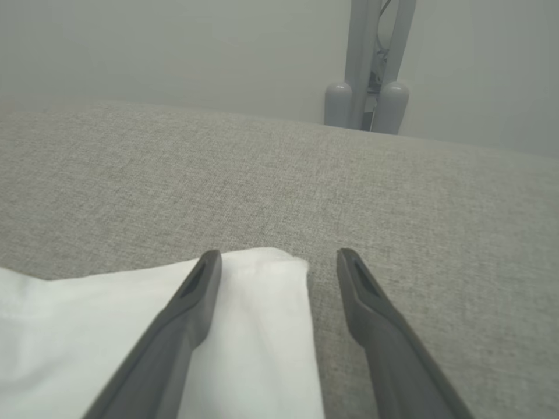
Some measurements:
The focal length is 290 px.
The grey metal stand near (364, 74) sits 40.8 cm from the camera.
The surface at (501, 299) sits 10.1 cm from the camera.
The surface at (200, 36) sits 43.1 cm from the camera.
